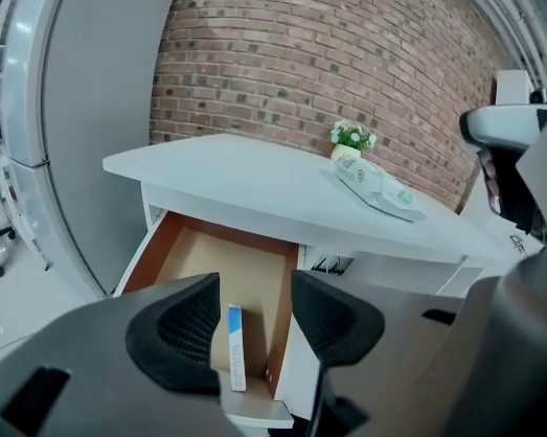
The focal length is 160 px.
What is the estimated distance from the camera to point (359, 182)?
9.38 inches

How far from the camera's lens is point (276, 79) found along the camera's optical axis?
0.514 m

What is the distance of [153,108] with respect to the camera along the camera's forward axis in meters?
0.521

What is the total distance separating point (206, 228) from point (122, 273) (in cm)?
68.6

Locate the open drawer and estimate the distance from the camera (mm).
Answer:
(199,263), 339 mm

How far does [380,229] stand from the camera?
0.573 feet

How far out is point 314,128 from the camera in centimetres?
63.0

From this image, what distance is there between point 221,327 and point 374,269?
0.773 m

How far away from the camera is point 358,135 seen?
0.536 metres

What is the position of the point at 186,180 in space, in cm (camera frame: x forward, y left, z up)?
(15.4, 9.5, 4.1)

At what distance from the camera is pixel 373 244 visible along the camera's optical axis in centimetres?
24.1

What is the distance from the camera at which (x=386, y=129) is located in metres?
0.624

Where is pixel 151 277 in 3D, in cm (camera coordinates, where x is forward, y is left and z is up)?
(27.0, 25.2, -13.4)

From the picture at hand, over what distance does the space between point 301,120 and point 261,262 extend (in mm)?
604

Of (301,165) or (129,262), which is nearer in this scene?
(301,165)

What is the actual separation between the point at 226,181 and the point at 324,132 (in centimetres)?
64.4

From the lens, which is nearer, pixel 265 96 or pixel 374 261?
pixel 265 96

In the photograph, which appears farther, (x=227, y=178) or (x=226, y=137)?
(x=226, y=137)
